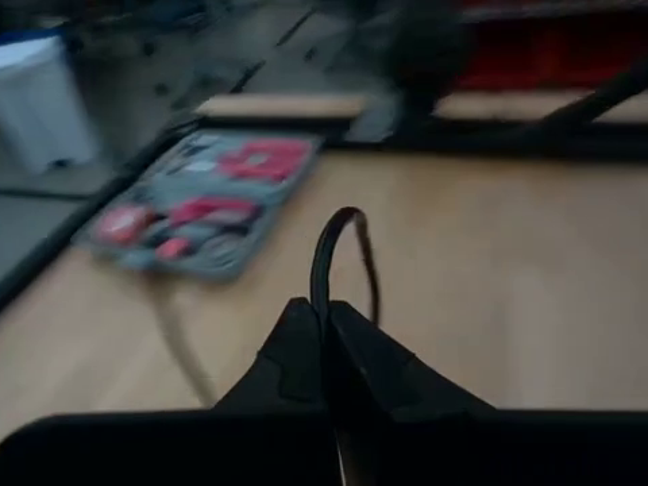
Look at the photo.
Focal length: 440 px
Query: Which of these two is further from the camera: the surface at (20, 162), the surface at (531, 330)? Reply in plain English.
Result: I'd go with the surface at (20, 162).
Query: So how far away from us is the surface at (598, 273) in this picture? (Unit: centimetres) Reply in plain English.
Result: Somewhere near 39.0 centimetres.
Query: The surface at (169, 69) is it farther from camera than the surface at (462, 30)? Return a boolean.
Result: true
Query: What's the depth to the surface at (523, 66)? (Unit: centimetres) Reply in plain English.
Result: Depth: 173.5 centimetres.
